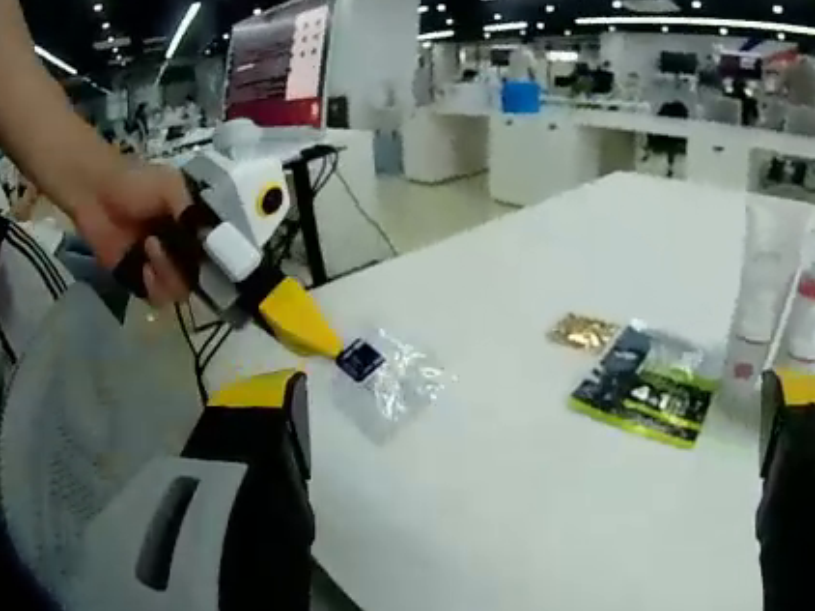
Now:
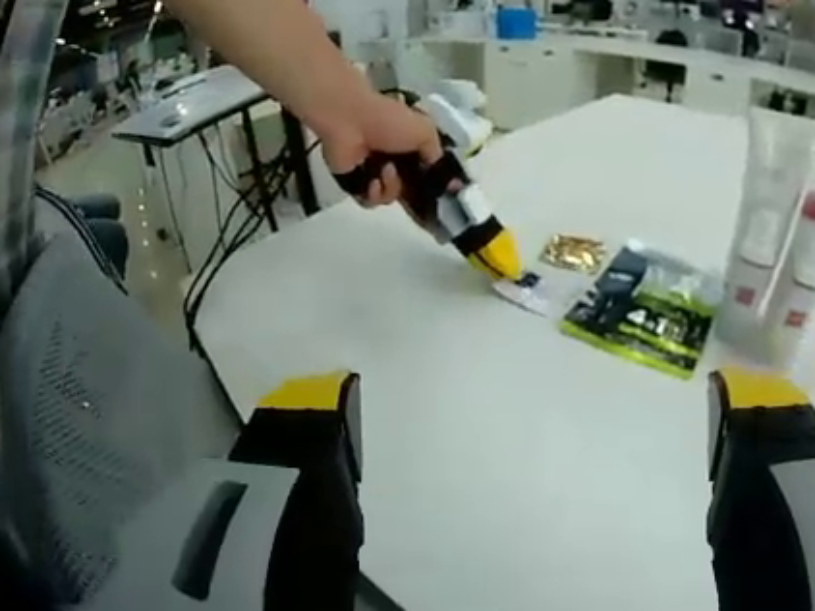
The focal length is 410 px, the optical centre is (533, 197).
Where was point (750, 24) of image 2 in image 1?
[749, 91]
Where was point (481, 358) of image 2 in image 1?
[492, 433]
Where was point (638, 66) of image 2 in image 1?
[639, 140]
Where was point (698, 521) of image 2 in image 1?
[700, 577]
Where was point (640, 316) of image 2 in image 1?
[643, 392]
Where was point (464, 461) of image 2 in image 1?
[476, 526]
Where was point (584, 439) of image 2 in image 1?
[591, 507]
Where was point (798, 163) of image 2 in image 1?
[793, 244]
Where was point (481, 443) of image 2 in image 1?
[493, 511]
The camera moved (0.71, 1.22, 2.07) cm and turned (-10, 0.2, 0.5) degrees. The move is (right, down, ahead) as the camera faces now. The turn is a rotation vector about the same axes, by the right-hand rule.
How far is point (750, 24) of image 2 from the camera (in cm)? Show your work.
Match in image 1: (749, 91)
Lens distortion: too large to triangulate
Estimated depth ≈ 404.9 cm
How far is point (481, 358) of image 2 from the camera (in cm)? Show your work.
Match in image 1: (492, 433)
Lens distortion: too large to triangulate
Estimated depth ≈ 30.3 cm
